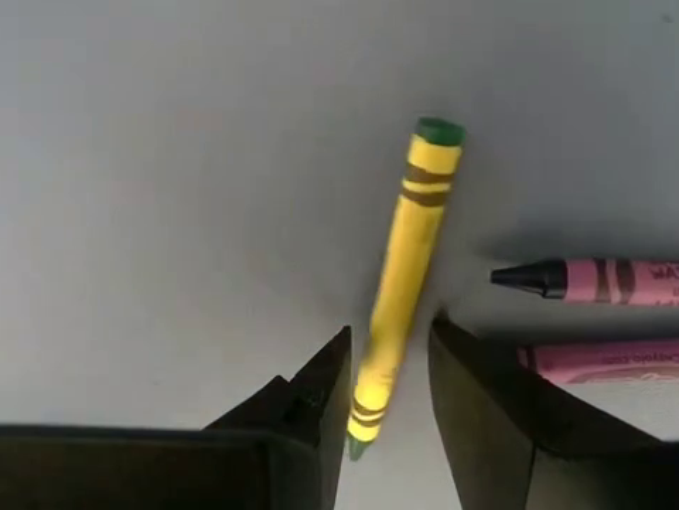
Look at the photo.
**Question:** Please determine whether point (307,401) is closer to the camera than point (164,24).
**Answer:** yes

**Question:** Please determine whether point (10,46) is closer to the camera than point (509,388).
**Answer:** no

**Question:** What distance is there between point (241,186) and point (307,401)? Tell me briefly.
**Answer:** roughly 0.053 meters

**Question:** Please report the distance between the lens and point (456,135). Tell me briefly.
**Answer:** The depth is 0.084 meters.

**Question:** Please determine how far apart point (10,46) and point (164,24) are. Tell me briefly.
**Answer:** ~0.036 meters

